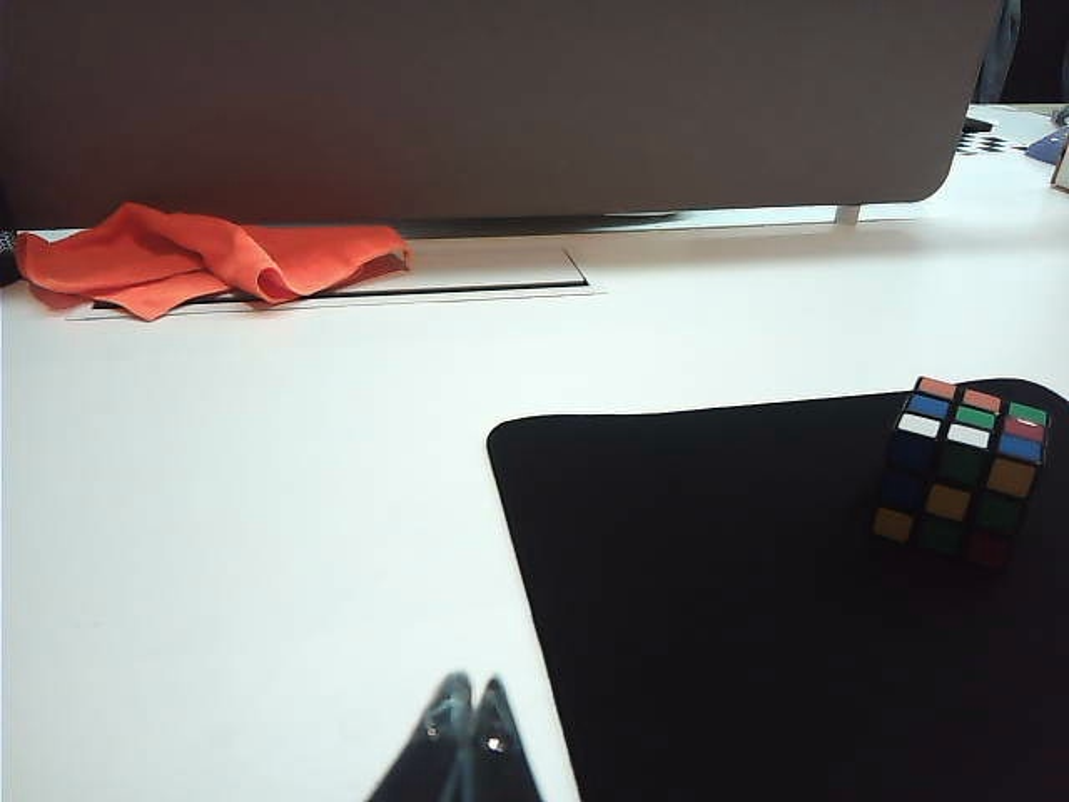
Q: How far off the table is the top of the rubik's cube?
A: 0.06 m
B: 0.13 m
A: A
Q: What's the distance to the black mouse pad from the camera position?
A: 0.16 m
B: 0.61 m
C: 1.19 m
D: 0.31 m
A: D
